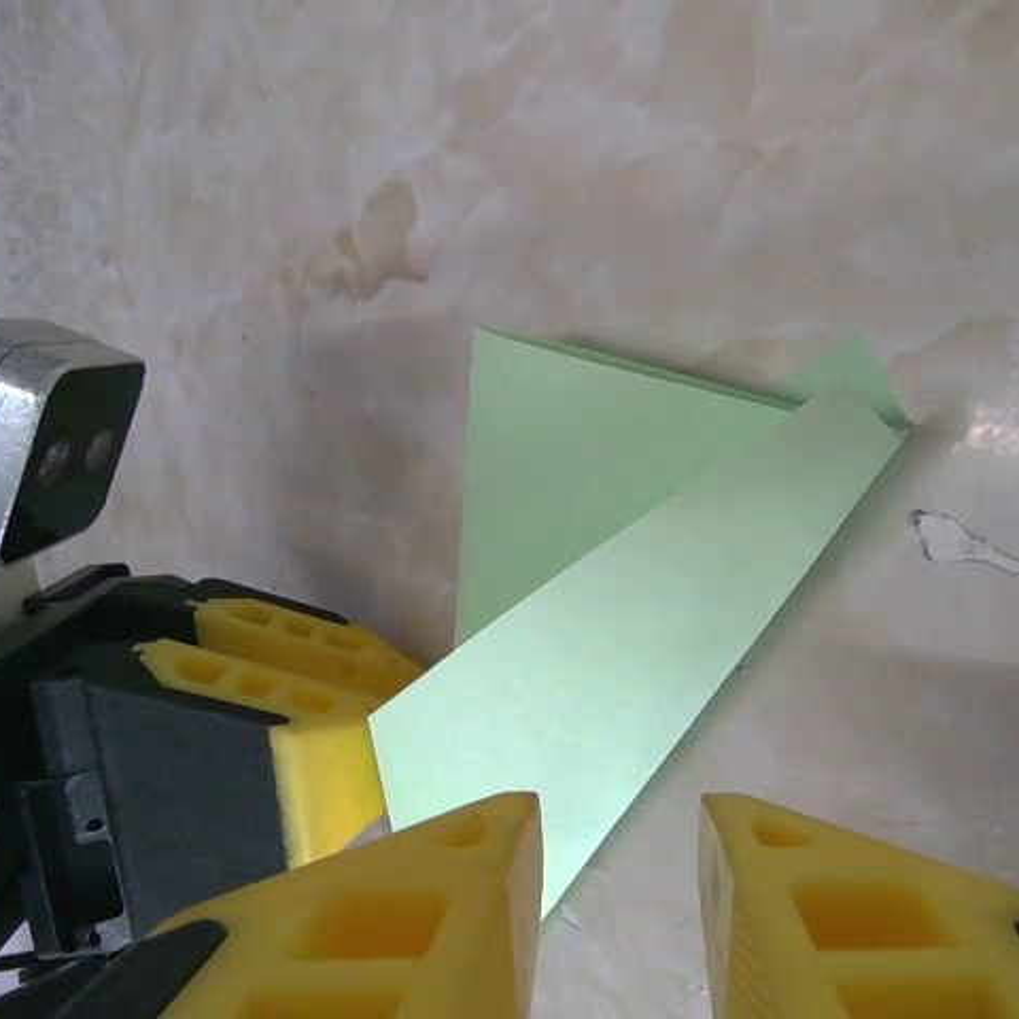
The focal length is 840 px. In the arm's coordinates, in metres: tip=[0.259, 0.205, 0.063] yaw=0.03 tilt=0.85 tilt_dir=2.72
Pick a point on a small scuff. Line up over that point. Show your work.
Small scuff: at (947, 546)
Where the gripper would land: (862, 715)
Gap right in the picture: about 0.013 m
Gap up in the picture: about 0.029 m
Picture right, in the arm's axes = (cos(yaw), sin(yaw)) = (cos(0.03), sin(0.03)) = (1.000, 0.030)
Picture up, in the arm's axes = (-sin(yaw), cos(yaw)) = (-0.030, 1.000)
Move = gap right * picture right + gap up * picture up = 0.013 * (1.000, 0.030) + 0.029 * (-0.030, 1.000) = (0.012, 0.029) m
New position = tip + move = (0.259, 0.205) + (0.012, 0.029) = (0.271, 0.234) m
Distance to move = sqrt(0.012^2 + 0.029^2) = 0.031 m
Already lined up (within 0.02 m)? 0.031 >= 0.02, so no
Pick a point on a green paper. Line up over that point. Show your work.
Green paper: at (565, 701)
Where the gripper would land: (862, 715)
Gap right in the picture: about -0.041 m
Gap up in the picture: about -0.001 m
Picture right, in the arm's axes = (cos(yaw), sin(yaw)) = (cos(0.03), sin(0.03)) = (1.000, 0.030)
Picture up, in the arm's axes = (-sin(yaw), cos(yaw)) = (-0.030, 1.000)
Move = gap right * picture right + gap up * picture up = -0.041 * (1.000, 0.030) + (-0.001) * (-0.030, 1.000) = (-0.041, -0.002) m
New position = tip + move = (0.259, 0.205) + (-0.041, -0.002) = (0.218, 0.203) m
Distance to move = sqrt((-0.041)^2 + (-0.002)^2) = 0.041 m
Already lined up (within 0.02 m)? 0.041 >= 0.02, so no
